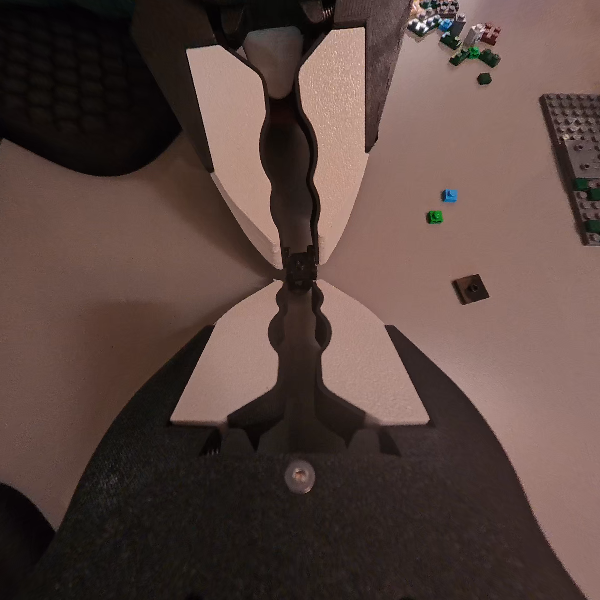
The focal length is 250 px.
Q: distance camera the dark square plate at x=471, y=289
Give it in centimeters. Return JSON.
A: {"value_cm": 16}
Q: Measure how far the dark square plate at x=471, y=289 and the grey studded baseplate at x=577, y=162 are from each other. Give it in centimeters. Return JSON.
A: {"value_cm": 13}
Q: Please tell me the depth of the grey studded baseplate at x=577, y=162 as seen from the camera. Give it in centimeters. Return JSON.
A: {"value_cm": 18}
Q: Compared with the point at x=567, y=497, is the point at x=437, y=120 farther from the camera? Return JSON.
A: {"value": true}
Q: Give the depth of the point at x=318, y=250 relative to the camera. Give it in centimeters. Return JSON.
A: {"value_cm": 13}
